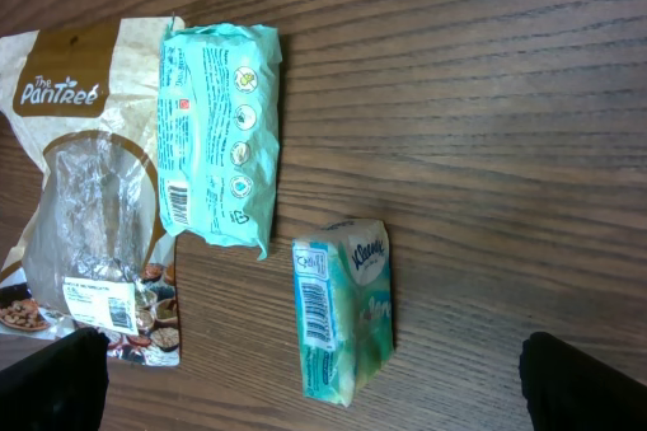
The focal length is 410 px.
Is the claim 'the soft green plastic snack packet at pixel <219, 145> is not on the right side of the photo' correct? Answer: Yes.
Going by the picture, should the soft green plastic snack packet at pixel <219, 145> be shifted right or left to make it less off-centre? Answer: Right.
